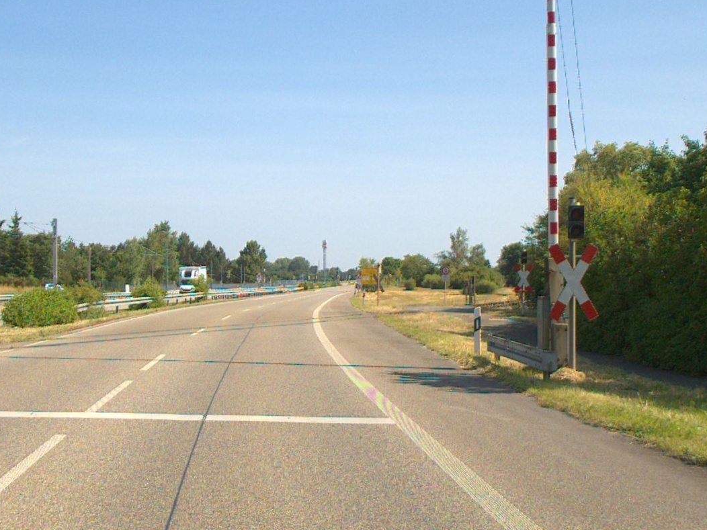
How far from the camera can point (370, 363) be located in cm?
2069

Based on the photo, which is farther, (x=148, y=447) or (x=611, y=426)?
(x=611, y=426)

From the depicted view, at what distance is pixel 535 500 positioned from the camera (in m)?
7.95

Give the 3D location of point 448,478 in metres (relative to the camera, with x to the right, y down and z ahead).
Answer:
(0.77, 1.65, 8.90)

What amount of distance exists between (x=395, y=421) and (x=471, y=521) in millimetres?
5069

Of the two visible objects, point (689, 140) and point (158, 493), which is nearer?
point (158, 493)

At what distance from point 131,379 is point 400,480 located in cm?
890

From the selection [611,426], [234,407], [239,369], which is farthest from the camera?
[239,369]

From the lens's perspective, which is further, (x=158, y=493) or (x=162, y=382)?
(x=162, y=382)

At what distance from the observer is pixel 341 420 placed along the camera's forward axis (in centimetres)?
1232

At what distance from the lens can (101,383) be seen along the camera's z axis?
52.6ft

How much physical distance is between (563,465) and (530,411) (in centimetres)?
399

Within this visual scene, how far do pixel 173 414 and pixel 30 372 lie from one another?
6.06 meters

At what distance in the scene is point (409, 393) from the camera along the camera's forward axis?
15.4m

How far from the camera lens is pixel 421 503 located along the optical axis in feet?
25.5

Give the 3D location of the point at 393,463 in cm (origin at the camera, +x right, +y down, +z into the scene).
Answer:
(34, 164, 947)

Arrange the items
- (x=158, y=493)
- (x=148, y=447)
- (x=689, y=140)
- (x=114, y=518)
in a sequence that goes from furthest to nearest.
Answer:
(x=689, y=140), (x=148, y=447), (x=158, y=493), (x=114, y=518)

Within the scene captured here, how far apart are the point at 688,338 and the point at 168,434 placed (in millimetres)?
15714

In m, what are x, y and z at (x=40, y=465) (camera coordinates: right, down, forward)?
(-2.59, 1.59, 8.81)

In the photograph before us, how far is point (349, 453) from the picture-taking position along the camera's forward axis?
394 inches

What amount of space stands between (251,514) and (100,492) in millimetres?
1366

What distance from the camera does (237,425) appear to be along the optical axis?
1160 cm

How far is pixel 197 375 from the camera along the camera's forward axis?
1764cm
